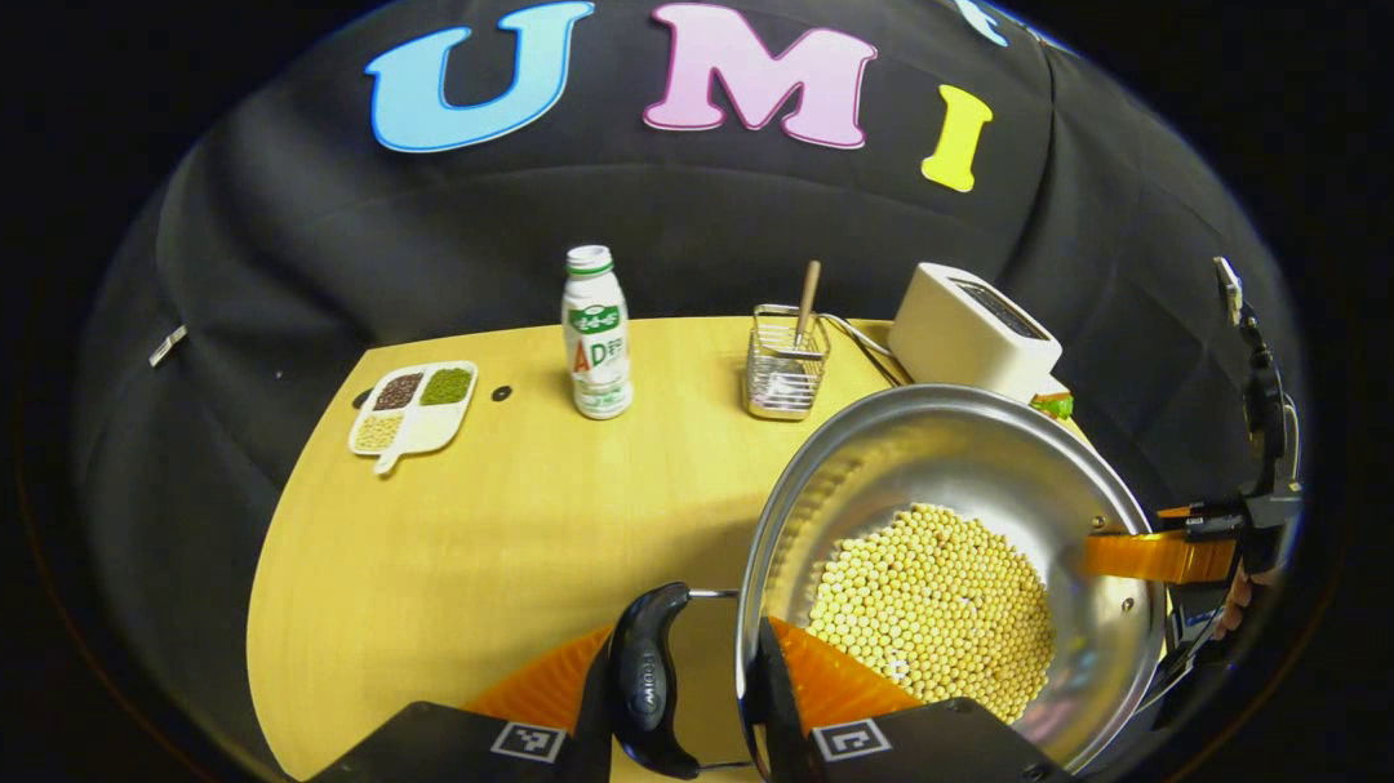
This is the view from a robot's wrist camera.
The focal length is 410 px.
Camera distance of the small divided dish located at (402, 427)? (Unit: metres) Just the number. 0.394
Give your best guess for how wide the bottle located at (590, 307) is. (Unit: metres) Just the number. 0.059
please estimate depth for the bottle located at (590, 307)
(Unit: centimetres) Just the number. 33.7
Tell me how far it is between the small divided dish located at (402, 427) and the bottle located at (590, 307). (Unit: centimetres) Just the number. 27.4
